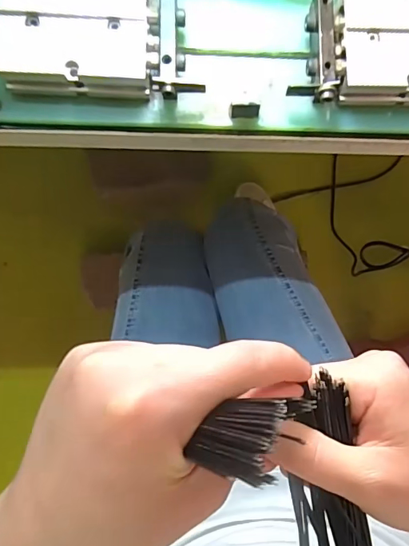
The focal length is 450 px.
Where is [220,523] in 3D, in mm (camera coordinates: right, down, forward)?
(12, 192, 327)

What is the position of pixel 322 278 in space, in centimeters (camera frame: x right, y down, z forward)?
(26.1, 1.4, 98.0)

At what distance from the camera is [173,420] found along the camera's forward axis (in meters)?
0.128

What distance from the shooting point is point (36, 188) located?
1.036 meters

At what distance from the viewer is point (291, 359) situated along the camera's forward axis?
0.510ft

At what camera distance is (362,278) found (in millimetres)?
987

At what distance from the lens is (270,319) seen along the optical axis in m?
0.477

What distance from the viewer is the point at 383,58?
0.810ft

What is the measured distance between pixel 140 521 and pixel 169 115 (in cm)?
20.7

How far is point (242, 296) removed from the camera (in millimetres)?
494

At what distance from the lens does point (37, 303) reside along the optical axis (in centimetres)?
107.4

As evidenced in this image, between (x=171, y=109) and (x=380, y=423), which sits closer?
(x=380, y=423)

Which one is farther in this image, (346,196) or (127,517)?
(346,196)

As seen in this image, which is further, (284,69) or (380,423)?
(284,69)

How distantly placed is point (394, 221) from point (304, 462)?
0.900 metres

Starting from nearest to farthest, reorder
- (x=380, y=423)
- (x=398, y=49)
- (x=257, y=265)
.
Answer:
1. (x=380, y=423)
2. (x=398, y=49)
3. (x=257, y=265)

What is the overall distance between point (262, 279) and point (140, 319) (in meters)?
0.140

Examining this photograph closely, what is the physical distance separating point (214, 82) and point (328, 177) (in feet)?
2.655

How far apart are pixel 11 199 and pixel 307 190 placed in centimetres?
63.5

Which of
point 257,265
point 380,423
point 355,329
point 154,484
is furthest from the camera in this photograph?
point 355,329

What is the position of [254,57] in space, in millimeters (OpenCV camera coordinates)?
(30, -120, 271)

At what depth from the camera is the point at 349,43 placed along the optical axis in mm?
248

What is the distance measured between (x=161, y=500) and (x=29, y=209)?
0.995 m
